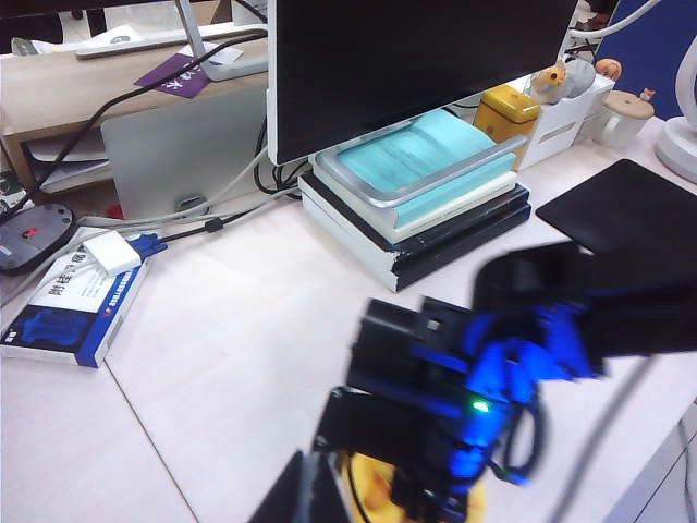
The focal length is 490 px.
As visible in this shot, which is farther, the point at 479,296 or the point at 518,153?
the point at 518,153

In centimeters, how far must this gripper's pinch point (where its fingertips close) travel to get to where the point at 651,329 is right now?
19.6

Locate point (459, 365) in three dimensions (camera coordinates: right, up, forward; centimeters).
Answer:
(5.9, -6.0, 28.7)

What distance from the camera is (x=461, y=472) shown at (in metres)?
0.343

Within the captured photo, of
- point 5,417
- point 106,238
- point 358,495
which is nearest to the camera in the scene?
point 358,495

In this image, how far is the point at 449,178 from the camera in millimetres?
661

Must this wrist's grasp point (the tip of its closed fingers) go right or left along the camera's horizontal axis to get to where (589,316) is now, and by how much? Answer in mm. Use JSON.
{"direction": "right", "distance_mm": 119}

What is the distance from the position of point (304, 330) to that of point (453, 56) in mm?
370

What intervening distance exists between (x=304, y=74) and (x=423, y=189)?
236 mm

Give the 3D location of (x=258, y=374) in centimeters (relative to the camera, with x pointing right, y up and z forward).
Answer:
(-10.7, -12.0, 53.2)

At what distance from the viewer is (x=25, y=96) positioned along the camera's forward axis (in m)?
0.621

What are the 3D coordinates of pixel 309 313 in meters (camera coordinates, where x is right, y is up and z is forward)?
(-0.058, -0.061, 0.600)

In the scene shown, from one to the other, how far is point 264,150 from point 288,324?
0.717ft

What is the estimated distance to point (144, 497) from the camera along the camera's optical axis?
1.417 feet

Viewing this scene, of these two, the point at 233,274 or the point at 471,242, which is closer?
the point at 233,274

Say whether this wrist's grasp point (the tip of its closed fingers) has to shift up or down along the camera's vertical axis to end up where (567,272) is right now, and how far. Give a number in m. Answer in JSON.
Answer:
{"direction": "up", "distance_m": 0.033}

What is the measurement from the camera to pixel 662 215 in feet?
2.749

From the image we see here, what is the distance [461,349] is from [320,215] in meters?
0.451

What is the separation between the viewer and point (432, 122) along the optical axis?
0.771m

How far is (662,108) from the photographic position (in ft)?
5.846

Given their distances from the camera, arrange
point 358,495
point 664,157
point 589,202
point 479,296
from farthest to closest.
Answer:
1. point 664,157
2. point 589,202
3. point 358,495
4. point 479,296

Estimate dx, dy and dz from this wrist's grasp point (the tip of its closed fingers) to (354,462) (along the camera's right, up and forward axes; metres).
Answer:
(0.006, -0.129, 0.319)

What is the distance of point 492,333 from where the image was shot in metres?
0.258

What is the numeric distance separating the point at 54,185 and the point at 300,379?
0.391m

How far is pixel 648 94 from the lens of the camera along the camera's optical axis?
1.006 meters

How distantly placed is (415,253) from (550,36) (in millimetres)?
384

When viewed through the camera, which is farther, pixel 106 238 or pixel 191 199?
pixel 191 199
